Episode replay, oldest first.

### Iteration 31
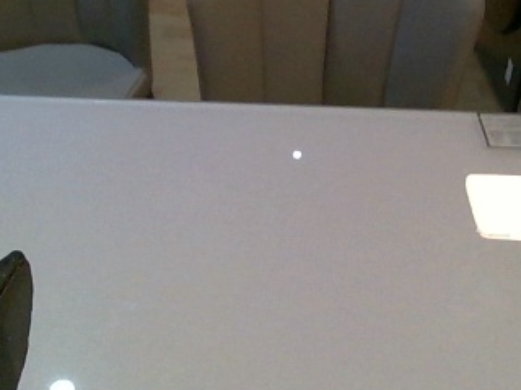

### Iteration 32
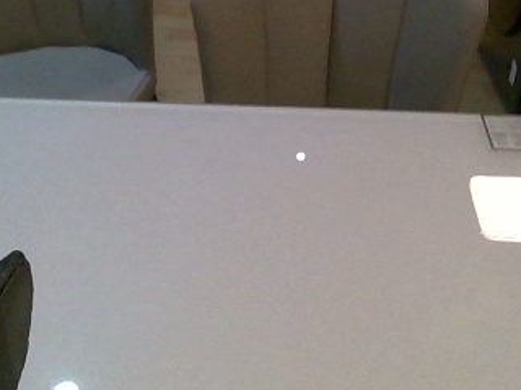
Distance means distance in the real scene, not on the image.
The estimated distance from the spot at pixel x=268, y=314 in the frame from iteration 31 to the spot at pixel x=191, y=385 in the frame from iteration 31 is 9 cm.
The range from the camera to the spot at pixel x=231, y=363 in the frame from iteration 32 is 52 cm.
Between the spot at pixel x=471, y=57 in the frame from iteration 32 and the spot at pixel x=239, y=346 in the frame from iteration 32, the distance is 61 cm.
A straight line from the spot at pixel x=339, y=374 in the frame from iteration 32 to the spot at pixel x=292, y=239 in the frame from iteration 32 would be 16 cm long.
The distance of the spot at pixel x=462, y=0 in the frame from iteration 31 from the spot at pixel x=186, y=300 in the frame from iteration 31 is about 61 cm.
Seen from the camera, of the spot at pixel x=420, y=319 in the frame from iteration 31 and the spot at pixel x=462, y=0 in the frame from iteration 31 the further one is the spot at pixel x=462, y=0 in the frame from iteration 31.
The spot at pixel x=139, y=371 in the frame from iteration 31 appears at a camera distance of 51 cm.
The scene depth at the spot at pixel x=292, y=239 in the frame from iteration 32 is 63 cm.
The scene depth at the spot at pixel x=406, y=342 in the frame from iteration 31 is 54 cm.
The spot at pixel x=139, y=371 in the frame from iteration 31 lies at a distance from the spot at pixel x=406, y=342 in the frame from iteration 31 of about 21 cm.
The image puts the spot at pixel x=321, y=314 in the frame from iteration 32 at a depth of 56 cm.
